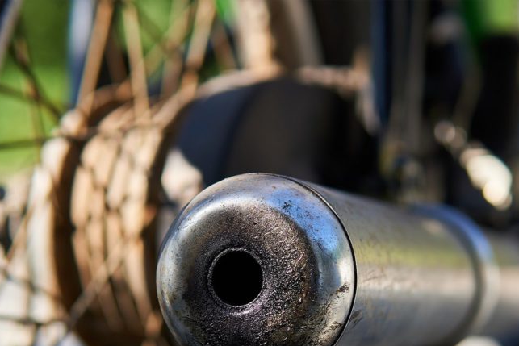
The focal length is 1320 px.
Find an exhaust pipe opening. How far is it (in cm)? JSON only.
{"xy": [236, 277], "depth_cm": 48.2}
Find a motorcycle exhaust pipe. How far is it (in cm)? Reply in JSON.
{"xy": [317, 280], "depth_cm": 46.5}
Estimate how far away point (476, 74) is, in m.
1.120
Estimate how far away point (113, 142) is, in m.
0.747
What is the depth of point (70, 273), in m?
0.752
